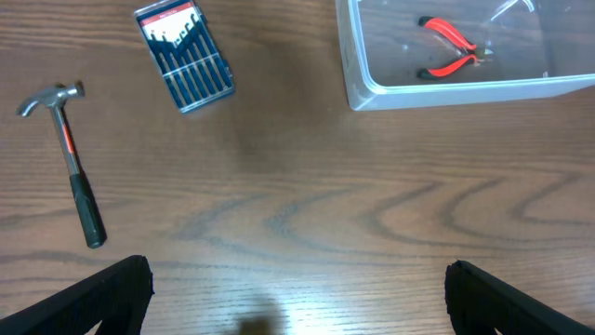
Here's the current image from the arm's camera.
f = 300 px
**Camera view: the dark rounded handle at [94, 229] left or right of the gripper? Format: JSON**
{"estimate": "left"}

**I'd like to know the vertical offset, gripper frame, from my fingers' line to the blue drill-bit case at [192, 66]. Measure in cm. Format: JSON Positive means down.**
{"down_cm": -2.4}

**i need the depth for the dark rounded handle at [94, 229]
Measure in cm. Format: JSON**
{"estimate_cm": 31.8}

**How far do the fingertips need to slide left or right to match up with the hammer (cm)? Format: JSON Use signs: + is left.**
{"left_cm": 27.5}

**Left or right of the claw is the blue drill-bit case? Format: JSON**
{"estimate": "left"}

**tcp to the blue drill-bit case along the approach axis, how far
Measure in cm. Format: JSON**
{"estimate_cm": 29.3}

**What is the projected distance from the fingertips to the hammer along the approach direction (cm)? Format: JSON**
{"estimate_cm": 26.1}

